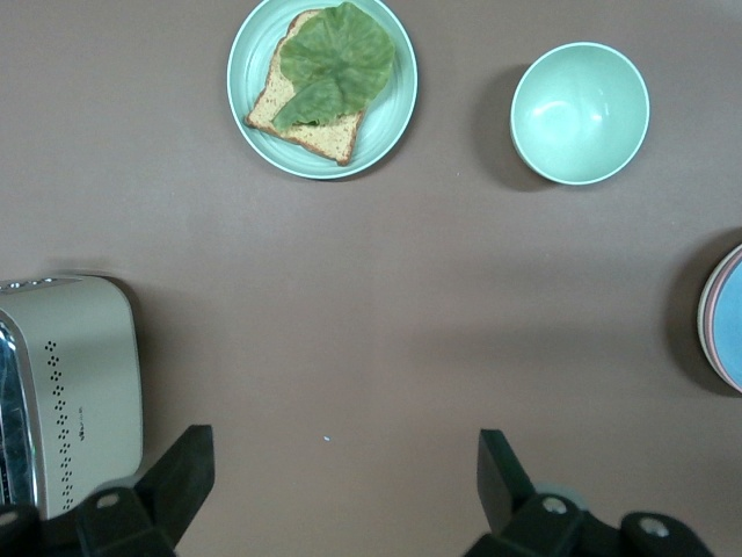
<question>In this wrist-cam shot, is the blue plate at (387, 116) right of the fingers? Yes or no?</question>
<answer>yes</answer>
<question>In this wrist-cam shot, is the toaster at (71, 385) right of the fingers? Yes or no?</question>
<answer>no</answer>
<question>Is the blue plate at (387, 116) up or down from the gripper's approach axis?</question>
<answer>up</answer>
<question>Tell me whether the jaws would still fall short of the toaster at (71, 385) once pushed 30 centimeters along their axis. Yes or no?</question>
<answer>no</answer>
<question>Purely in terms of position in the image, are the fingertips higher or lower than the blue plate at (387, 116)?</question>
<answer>lower</answer>
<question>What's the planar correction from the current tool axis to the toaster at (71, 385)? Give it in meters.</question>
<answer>left by 0.261 meters / down by 0.050 meters</answer>
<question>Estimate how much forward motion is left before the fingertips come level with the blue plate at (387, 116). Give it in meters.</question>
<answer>0.335 meters</answer>
